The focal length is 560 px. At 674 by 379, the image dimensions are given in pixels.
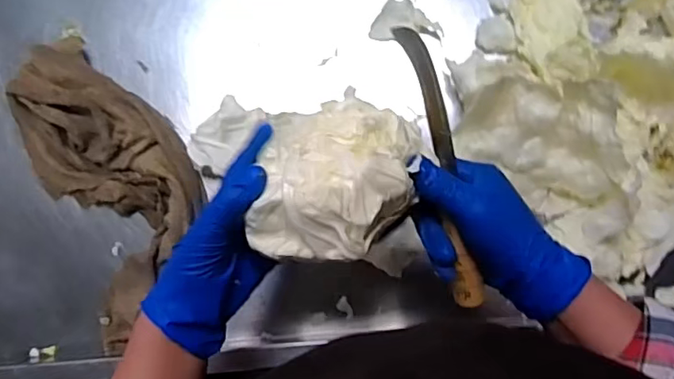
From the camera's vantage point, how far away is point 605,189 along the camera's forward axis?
0.520 metres

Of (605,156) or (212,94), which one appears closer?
(605,156)

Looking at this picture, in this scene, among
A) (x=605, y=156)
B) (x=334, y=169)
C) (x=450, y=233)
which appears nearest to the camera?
(x=334, y=169)

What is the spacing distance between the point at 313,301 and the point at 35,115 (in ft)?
1.245

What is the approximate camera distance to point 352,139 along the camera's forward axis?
363 mm

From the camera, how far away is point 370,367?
1.104 ft

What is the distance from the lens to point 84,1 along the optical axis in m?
0.602

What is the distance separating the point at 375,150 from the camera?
1.138 ft

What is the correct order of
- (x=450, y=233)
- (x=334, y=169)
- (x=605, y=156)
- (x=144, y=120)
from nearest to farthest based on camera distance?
(x=334, y=169) < (x=450, y=233) < (x=605, y=156) < (x=144, y=120)

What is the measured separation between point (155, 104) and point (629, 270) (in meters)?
0.502

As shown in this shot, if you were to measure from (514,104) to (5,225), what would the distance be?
1.700ft

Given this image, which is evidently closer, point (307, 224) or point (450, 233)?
point (307, 224)

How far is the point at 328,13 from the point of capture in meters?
0.594

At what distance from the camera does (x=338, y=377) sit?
33.1 cm

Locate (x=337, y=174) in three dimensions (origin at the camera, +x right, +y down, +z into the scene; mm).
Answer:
(1, -9, 343)

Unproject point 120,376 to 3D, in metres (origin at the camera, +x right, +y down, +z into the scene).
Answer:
(-0.146, 0.126, 0.381)

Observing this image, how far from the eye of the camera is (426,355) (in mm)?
343

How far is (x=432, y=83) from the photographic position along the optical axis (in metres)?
0.359

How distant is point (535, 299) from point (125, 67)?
1.523 ft

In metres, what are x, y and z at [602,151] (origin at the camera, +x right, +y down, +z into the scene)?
(0.244, -0.035, 0.505)

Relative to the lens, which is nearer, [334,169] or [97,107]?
[334,169]

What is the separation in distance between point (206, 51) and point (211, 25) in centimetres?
2.9

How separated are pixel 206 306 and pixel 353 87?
0.287 metres
